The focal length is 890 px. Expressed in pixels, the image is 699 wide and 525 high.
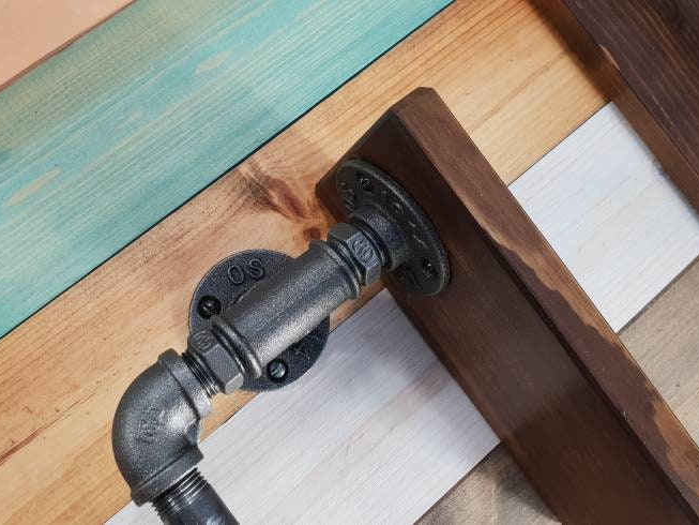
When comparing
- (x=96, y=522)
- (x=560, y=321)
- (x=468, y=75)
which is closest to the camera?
(x=560, y=321)

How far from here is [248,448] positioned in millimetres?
693

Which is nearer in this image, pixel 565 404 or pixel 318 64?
pixel 565 404

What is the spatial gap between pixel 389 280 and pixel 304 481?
0.17 metres

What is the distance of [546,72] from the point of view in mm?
803

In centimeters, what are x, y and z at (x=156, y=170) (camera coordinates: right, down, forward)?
(-16, -8, 73)

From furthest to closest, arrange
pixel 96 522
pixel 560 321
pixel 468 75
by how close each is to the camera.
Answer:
1. pixel 468 75
2. pixel 96 522
3. pixel 560 321

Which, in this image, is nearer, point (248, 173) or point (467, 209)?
point (467, 209)

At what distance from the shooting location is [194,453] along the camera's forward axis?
59 cm

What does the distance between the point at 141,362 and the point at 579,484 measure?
344 millimetres

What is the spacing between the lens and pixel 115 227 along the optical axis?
712 millimetres

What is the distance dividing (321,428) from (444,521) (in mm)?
123

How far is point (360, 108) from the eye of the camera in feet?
2.50

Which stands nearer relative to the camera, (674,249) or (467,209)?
(467,209)

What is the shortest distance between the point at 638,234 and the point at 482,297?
0.77ft

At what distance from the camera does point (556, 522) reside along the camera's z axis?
737 mm

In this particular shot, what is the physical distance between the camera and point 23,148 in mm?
711

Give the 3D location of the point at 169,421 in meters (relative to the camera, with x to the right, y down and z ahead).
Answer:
(-0.12, 0.11, 0.58)

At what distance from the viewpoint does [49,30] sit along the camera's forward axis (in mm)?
719

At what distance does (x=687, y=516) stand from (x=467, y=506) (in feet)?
0.67

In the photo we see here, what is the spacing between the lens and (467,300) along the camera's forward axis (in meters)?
0.64

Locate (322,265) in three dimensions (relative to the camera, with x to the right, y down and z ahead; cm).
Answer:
(-2, 0, 63)

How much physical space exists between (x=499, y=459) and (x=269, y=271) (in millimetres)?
242
